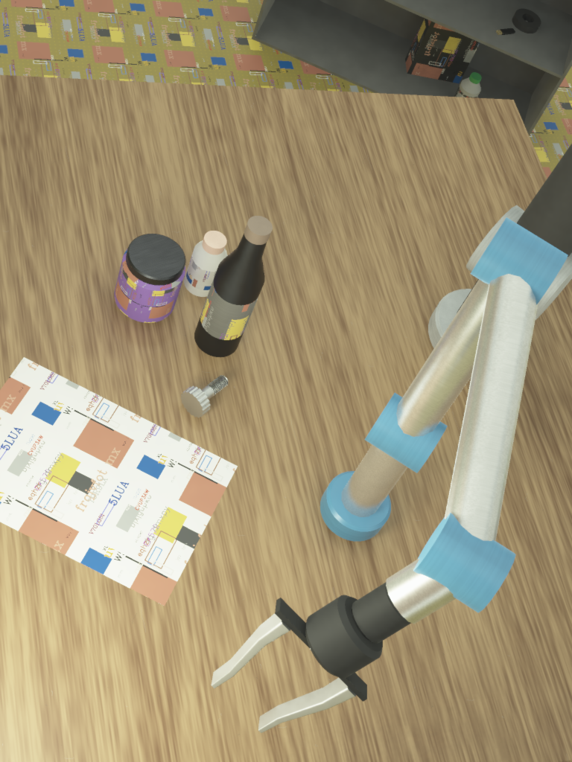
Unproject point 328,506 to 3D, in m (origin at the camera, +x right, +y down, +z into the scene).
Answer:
(0.052, 0.152, 1.435)

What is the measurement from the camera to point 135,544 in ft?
4.51

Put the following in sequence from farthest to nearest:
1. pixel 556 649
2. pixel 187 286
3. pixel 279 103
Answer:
pixel 279 103, pixel 187 286, pixel 556 649

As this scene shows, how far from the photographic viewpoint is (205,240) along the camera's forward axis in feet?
5.02

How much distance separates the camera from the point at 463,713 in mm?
1369

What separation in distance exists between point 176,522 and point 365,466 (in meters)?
0.23

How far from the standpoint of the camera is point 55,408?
4.738 feet

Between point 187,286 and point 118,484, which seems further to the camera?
point 187,286

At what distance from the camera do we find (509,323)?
3.613ft

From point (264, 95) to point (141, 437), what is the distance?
0.66 metres

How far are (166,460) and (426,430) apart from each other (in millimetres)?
342

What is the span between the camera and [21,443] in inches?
55.34

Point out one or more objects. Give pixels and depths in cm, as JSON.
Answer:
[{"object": "bolt", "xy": [201, 397], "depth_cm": 146.6}]

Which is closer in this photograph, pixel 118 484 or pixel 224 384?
pixel 118 484

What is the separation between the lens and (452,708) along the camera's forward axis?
4.491ft

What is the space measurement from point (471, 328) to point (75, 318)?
573 millimetres

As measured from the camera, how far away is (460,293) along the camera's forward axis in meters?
1.68

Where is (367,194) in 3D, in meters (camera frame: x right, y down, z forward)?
(0.123, -0.281, 1.791)
